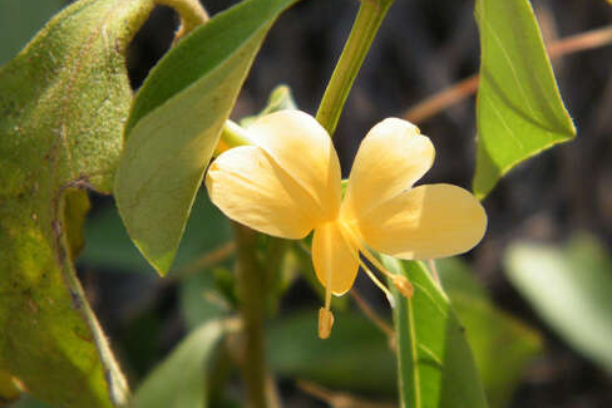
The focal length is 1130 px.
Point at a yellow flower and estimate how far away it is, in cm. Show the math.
Pixel: (366, 209)
Opposite edges: (211, 166), (482, 234)
Size in the image = √((482 - 211)² + (234 - 166)²) = 279 px
Actual size ≈ 3.5 cm
Distance = focal length × actual size / size in the image = 1130 × 3.5 / 279 = 14.2 cm
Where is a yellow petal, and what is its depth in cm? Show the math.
Pixel: (425, 222)
Opposite edges: (359, 230), (485, 216)
Size in the image = √((485 - 359)² + (230 - 216)²) = 127 px
Actual size ≈ 1.6 cm
Distance = focal length × actual size / size in the image = 1130 × 1.6 / 127 = 14.2 cm
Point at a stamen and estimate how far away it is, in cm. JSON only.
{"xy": [326, 310], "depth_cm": 14.1}
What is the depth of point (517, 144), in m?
0.148
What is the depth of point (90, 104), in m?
0.149
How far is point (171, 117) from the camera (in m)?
0.129
